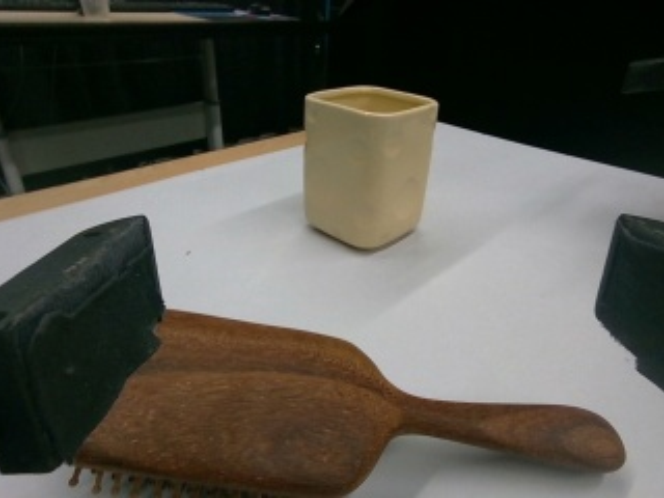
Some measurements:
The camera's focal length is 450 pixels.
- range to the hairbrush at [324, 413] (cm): 17.7
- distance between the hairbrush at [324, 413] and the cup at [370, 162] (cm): 19.1
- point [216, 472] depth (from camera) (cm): 16.2
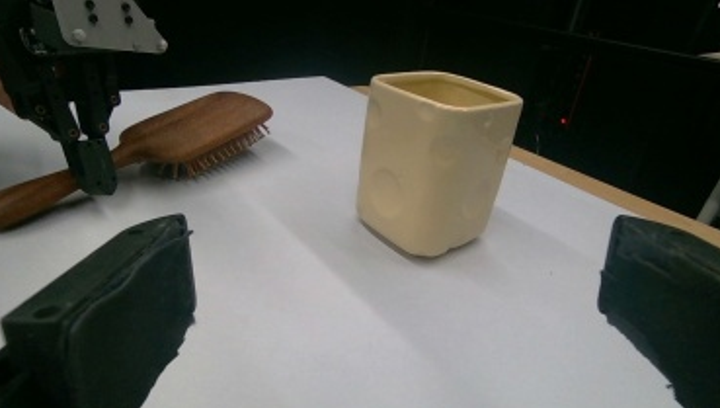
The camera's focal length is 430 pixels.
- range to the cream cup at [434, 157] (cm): 25.2
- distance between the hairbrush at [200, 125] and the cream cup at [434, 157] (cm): 21.8
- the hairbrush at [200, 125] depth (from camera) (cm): 36.4
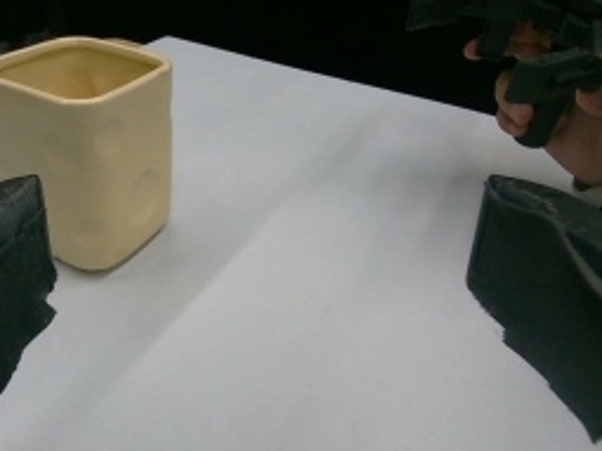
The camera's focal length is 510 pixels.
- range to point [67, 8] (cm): 142.7
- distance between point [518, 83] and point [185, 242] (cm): 20.8
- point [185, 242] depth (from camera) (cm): 32.7
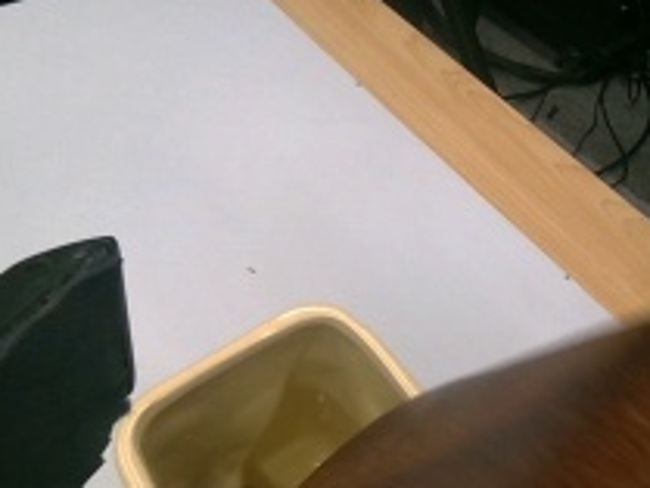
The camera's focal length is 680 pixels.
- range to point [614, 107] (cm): 159.1
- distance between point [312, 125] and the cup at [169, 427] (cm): 26.9
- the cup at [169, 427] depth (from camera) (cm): 21.4
